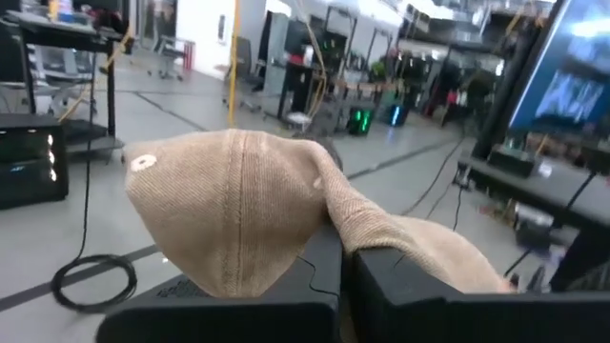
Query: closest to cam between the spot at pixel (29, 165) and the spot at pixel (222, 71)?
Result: spot at pixel (29, 165)
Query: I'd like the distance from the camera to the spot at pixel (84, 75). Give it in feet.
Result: 10.3
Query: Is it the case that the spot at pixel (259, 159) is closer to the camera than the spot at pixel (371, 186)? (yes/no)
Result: yes
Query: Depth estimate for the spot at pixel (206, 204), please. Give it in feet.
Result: 0.3
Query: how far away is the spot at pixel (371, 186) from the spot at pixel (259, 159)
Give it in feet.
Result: 10.7
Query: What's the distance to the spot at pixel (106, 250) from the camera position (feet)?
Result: 5.4
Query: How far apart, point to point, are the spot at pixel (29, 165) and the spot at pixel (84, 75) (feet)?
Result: 6.0
